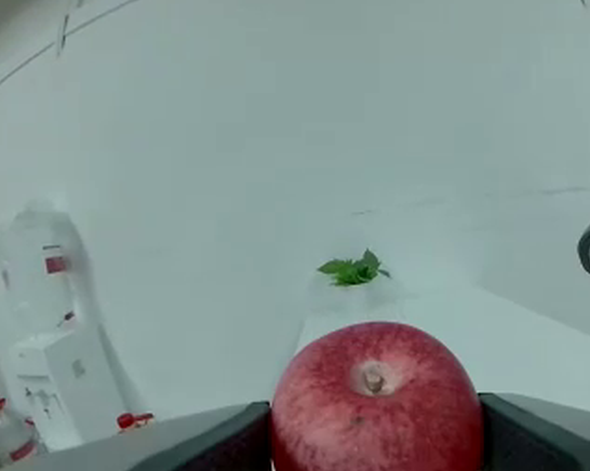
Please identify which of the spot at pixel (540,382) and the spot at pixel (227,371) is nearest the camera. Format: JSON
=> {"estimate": "spot at pixel (540,382)"}
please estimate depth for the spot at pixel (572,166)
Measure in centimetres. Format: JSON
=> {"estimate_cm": 77.5}
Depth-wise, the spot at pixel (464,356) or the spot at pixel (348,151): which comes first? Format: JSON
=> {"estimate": "spot at pixel (464,356)"}
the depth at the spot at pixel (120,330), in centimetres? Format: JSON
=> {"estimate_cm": 104.1}
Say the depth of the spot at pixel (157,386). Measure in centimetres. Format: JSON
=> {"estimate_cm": 102.9}
